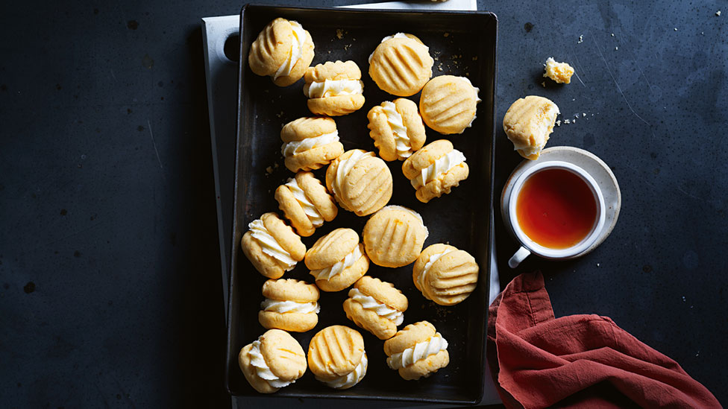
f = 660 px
<question>I want to know how far the surface at <74, 100> is from the camera. Use mm.</question>
<answer>626 mm from the camera.</answer>
<question>How far is the melting moments biscuit located at <282, 52> from where the picture was taken? Use mm.</question>
<answer>Close to 531 mm.</answer>
<question>Using depth, how far is the melting moments biscuit located at <282, 52> from the pale yellow biscuit located at <417, 355>? Use mm.</question>
<answer>Roughly 268 mm in a straight line.</answer>
